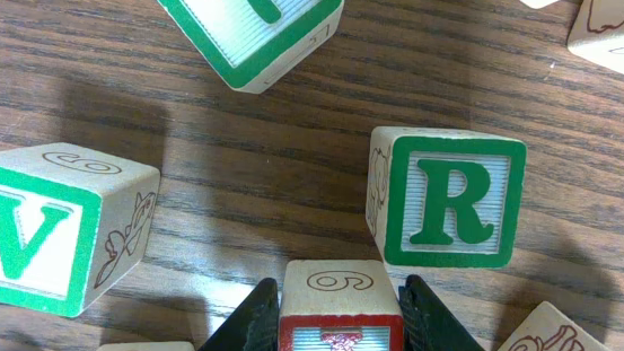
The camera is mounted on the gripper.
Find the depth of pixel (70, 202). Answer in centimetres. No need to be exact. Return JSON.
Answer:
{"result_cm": 8}
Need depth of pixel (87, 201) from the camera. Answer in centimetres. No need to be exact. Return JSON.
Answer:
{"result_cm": 8}
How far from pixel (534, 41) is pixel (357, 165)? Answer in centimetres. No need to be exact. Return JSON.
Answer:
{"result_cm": 6}
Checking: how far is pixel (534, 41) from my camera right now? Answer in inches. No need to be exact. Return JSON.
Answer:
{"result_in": 4}
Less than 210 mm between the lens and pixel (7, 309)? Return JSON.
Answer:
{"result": true}
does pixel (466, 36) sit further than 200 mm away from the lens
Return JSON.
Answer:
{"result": false}
